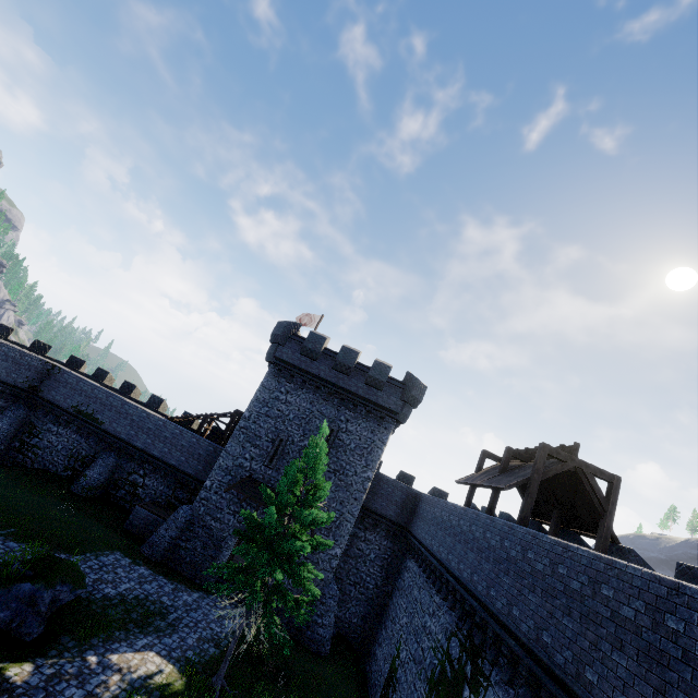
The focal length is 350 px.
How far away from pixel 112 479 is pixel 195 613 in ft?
44.6

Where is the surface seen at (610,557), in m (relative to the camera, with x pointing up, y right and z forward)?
(-4.38, 5.47, 7.31)

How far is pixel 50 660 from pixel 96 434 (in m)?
18.9

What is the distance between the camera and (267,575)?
41.6 ft

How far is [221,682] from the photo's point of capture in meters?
13.4

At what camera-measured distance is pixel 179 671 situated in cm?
1341

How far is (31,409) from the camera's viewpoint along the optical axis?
27.5 metres

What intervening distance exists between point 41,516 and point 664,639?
26.1 meters

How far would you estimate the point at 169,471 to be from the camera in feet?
86.2

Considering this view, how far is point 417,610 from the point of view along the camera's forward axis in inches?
690

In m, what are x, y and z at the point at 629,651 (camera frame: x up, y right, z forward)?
(-5.28, 4.90, 6.09)

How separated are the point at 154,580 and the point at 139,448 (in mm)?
10745

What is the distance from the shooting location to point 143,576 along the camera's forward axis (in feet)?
60.0

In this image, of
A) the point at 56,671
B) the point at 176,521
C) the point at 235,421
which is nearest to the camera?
the point at 56,671

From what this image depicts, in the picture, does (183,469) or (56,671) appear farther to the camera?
(183,469)

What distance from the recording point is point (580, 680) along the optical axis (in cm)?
675

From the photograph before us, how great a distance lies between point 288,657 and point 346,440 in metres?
11.5

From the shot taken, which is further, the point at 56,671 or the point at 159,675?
the point at 159,675

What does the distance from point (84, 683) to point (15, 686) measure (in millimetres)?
1840

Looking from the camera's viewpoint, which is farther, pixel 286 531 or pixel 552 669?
pixel 286 531

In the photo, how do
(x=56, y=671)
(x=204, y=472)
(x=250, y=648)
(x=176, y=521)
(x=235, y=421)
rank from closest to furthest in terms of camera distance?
(x=56, y=671)
(x=250, y=648)
(x=176, y=521)
(x=204, y=472)
(x=235, y=421)

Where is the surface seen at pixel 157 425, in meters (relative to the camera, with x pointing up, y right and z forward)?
(-5.91, -14.72, 26.84)

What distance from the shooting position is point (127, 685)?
1169 centimetres
